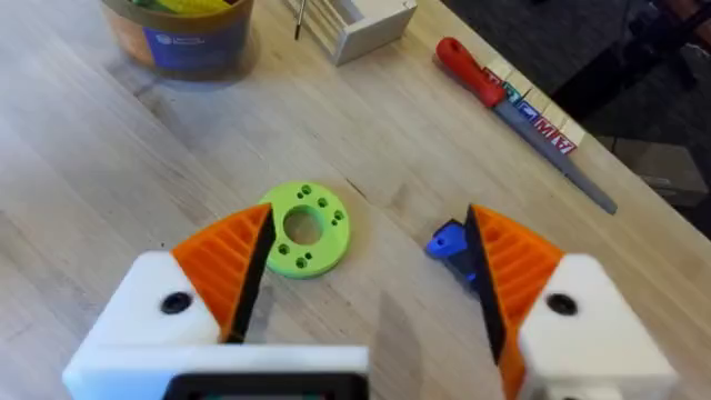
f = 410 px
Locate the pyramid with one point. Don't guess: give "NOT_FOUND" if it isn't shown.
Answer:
NOT_FOUND
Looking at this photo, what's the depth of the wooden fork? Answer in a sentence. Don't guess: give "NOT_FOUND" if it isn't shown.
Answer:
NOT_FOUND
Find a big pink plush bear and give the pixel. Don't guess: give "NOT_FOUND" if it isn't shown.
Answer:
NOT_FOUND
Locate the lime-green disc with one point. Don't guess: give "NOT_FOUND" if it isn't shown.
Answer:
302,227
